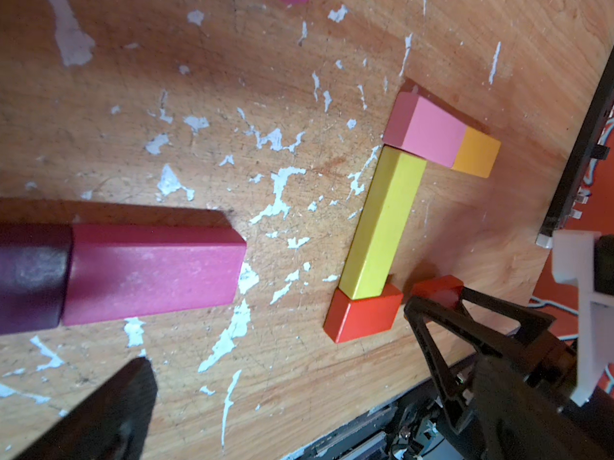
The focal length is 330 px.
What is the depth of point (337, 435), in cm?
28.2
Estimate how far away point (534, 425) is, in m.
0.069
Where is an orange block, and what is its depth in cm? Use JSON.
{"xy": [358, 318], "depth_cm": 20.9}
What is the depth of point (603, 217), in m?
0.539
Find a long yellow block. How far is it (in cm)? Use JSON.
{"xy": [397, 178], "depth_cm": 18.9}
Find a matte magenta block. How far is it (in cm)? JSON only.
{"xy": [139, 269], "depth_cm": 11.3}
